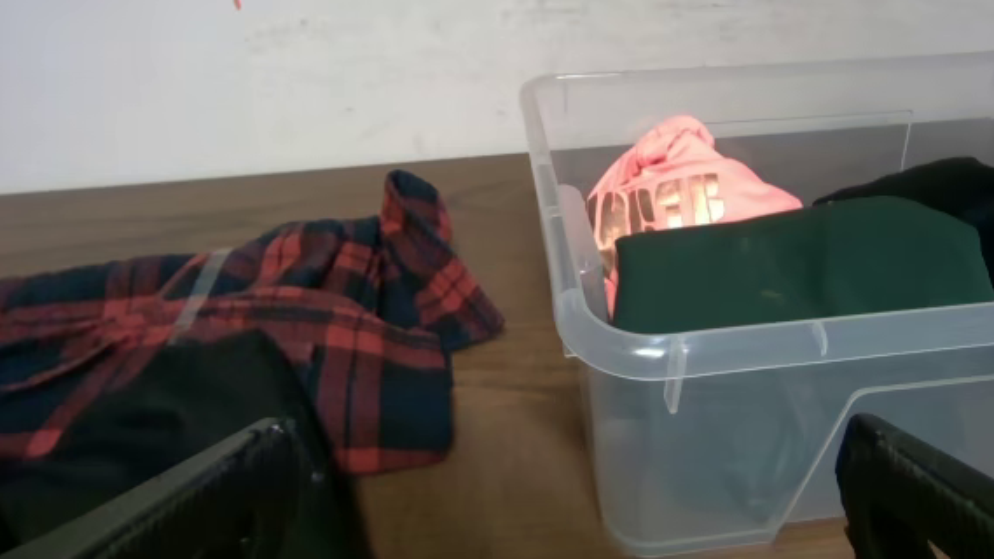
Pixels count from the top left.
jaw tips to the pink garment located at (675,186) forward along the gripper's axis = 27.7 centimeters
measured fingertip distance to the dark garment located at (860,255) = 23.5 centimeters
the plaid cloth located at (355,289) forward offset from the gripper tips along the gripper's axis = 21.9 centimeters
hand lateral shift for the plaid cloth located at (355,289) = left: 11.9 centimeters
